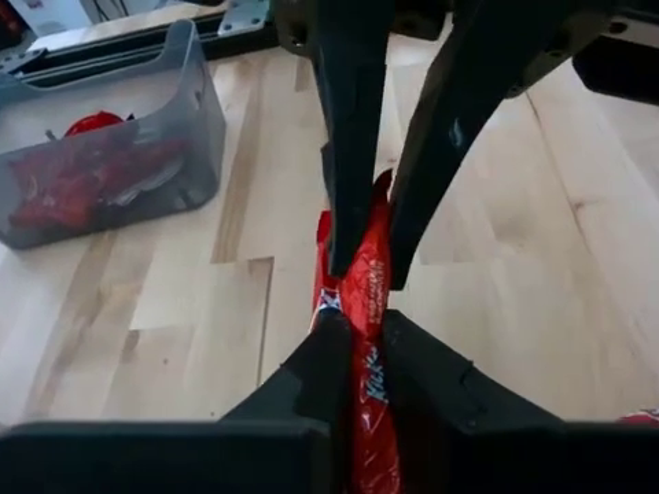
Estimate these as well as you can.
Work out how far the point at (503, 332) is from the camera's viewpoint.
a) 216 millimetres
b) 49 millimetres
c) 103 millimetres
d) 23 millimetres
Answer: a
Work out how far the point at (245, 459) is from the camera's viewpoint.
a) 56 millimetres
b) 35 millimetres
c) 89 millimetres
Answer: b
Work out how far the point at (420, 83) is from the camera's viewpoint.
a) 366 millimetres
b) 237 millimetres
Answer: a
Work out how far the point at (361, 39) is from the camera's viewpoint.
a) 100 millimetres
b) 49 millimetres
Answer: a
